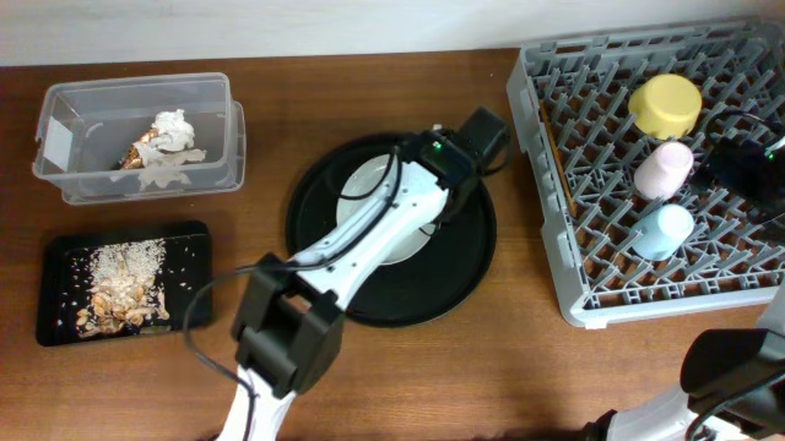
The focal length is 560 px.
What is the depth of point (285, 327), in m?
0.53
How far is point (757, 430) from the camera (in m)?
0.49
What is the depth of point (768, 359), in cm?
41.5
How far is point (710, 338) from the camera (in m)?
0.50
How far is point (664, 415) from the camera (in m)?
0.57
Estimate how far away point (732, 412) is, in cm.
48.4
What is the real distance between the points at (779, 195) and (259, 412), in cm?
58.3
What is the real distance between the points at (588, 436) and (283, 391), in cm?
40.9
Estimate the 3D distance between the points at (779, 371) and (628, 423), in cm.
26.5
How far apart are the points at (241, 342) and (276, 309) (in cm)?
4.5
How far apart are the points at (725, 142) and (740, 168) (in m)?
0.05
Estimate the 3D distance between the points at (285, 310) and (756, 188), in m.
0.52
